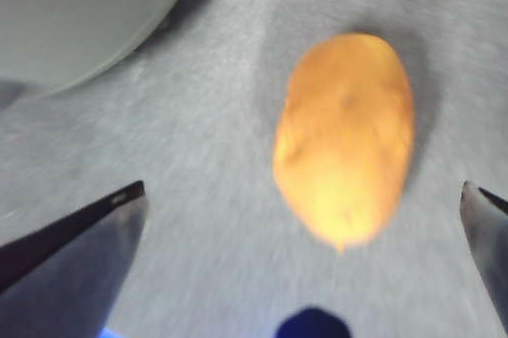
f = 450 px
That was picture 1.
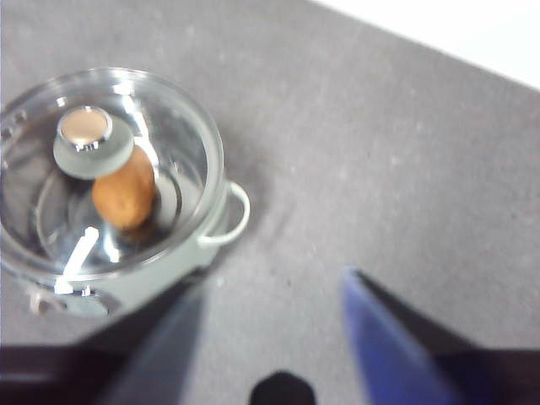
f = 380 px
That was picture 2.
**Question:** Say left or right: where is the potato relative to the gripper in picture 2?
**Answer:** left

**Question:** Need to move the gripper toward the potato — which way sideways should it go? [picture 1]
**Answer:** right

